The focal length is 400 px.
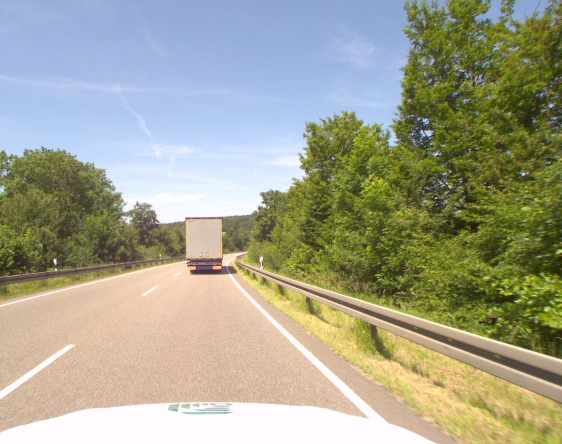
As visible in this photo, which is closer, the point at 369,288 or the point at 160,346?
the point at 160,346

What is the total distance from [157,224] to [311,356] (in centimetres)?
7173

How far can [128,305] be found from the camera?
10893mm

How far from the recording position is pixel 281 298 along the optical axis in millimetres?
12856

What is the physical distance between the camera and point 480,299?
812 cm

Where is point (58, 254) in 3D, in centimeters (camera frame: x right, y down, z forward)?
(-1685, 236, 2744)

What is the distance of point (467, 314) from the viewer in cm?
873

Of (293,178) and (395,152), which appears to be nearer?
(395,152)

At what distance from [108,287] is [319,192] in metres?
12.6

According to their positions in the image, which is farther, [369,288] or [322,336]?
[369,288]

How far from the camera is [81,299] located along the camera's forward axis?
12254 mm

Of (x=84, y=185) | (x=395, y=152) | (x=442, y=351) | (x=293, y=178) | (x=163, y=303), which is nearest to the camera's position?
(x=442, y=351)

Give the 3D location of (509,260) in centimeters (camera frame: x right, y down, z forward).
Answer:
(367, 68, 768)

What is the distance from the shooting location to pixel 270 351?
6.07 meters

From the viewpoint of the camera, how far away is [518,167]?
9.71m

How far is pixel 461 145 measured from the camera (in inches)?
593

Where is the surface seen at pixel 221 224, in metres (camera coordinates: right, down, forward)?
(-4.11, 0.16, 26.34)

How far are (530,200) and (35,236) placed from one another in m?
28.6

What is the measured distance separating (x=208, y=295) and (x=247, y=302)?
91.7 inches

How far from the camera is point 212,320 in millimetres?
8775

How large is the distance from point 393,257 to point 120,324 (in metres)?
8.08

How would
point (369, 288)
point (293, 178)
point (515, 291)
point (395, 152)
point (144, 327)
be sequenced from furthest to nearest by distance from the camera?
1. point (293, 178)
2. point (395, 152)
3. point (369, 288)
4. point (144, 327)
5. point (515, 291)

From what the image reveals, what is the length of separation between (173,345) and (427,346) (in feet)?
12.1
